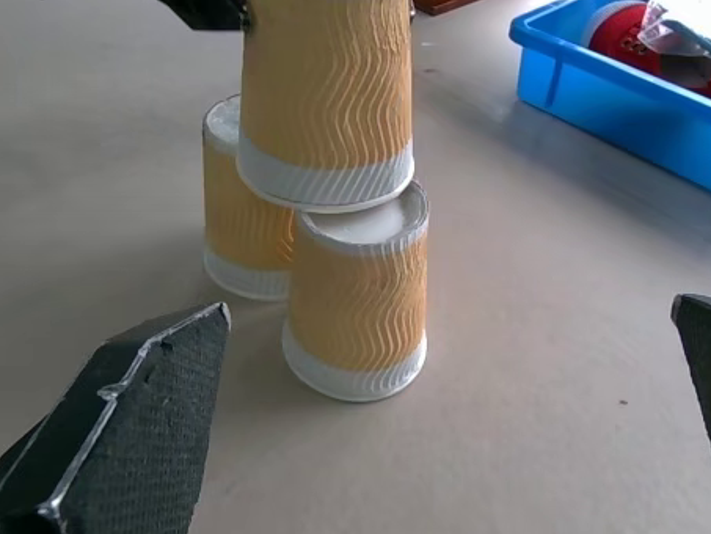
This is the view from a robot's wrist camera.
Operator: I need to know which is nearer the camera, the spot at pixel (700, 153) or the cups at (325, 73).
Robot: The cups at (325, 73)
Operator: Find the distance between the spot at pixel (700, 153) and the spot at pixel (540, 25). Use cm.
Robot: Approx. 15.2cm
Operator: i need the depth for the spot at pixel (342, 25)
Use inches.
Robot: Approx. 7.9in
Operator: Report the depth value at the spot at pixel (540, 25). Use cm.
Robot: Approx. 45.3cm
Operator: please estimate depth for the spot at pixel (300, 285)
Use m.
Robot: Approx. 0.269m
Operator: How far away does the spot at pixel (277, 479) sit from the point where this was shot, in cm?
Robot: Approx. 25.2cm
